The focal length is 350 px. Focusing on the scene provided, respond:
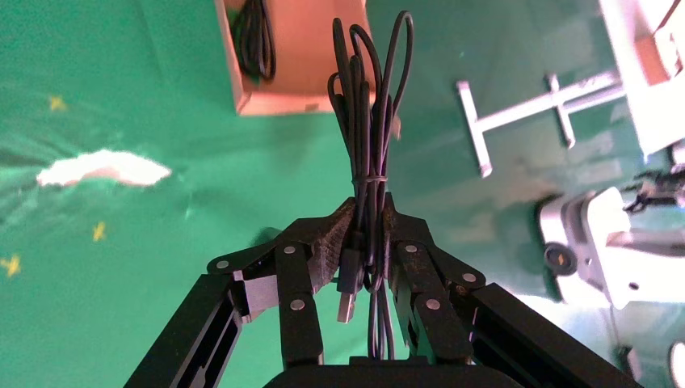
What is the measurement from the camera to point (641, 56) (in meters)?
1.202

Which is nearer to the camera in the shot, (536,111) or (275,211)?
(275,211)

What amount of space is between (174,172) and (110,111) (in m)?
0.082

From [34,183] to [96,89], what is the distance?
10.4cm

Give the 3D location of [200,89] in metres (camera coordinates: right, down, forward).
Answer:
(-0.162, -0.122, 0.394)

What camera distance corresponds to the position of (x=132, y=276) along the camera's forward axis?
33.7 cm

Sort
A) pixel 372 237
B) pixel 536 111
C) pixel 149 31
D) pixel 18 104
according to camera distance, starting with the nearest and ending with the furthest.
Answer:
1. pixel 372 237
2. pixel 18 104
3. pixel 149 31
4. pixel 536 111

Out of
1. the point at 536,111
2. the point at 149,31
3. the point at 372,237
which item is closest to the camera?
the point at 372,237

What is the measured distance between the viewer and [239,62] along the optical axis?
412mm

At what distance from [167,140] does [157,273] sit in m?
0.137

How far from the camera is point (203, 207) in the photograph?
37.8 cm

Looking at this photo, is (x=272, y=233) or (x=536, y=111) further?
(x=536, y=111)

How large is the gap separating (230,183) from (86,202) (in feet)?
0.440

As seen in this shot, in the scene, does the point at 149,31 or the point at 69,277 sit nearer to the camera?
the point at 69,277

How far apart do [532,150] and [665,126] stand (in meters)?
0.771

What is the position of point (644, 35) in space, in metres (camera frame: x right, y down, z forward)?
(1.058, -0.572, 1.234)

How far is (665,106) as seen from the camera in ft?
4.082

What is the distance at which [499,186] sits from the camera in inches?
30.57

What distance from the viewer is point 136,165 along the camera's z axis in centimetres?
35.1

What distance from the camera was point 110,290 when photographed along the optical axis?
32.7cm

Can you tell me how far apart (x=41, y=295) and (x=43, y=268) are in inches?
0.89

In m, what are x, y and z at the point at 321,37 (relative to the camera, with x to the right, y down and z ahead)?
(-0.033, -0.221, 0.485)

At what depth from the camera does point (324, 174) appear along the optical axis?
46.2 centimetres
